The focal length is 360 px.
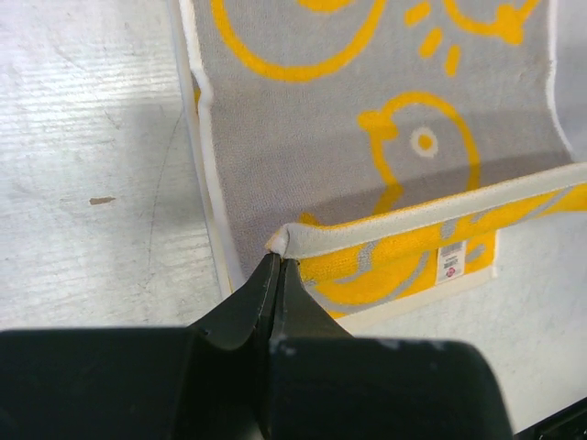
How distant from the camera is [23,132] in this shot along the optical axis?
6.87 inches

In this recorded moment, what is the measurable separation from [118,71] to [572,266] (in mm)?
436

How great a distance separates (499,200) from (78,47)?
0.217m

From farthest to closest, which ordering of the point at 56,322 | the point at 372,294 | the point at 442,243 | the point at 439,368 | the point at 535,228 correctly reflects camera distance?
the point at 535,228
the point at 372,294
the point at 56,322
the point at 442,243
the point at 439,368

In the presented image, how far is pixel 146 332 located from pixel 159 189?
0.184 m

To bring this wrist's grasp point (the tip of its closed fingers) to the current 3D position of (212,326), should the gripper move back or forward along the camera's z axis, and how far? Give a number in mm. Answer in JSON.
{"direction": "back", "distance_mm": 72}

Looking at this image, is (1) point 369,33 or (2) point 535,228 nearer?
(1) point 369,33

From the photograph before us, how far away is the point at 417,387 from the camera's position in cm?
3.0

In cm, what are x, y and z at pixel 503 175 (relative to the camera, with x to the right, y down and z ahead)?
(14.6, -3.3, 24.6)

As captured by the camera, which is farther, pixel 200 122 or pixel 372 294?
pixel 372 294

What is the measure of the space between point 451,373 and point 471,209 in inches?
6.09

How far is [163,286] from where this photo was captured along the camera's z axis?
219 millimetres

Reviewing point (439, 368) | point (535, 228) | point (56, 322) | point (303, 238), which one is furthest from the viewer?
point (535, 228)

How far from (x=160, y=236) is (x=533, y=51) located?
0.283 m

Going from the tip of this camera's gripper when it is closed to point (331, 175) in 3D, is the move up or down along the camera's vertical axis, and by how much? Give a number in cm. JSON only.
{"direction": "up", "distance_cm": 4.6}

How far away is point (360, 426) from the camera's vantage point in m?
0.028

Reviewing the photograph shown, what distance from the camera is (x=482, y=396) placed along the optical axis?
1.17 inches

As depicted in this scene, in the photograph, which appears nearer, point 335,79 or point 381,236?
point 381,236

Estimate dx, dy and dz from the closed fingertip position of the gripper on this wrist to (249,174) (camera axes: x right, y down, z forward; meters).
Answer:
(-0.018, -0.044, 0.050)

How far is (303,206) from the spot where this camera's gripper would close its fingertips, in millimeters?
66

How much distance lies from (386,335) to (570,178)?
0.173 meters

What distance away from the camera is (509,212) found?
0.182 meters

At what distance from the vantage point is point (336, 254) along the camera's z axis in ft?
0.505

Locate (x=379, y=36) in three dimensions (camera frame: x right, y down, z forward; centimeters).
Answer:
(5.3, -11.3, 21.5)

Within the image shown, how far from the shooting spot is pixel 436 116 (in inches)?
9.26

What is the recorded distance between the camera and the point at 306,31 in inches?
7.86

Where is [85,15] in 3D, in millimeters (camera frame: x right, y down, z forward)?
(-99, -101, 172)
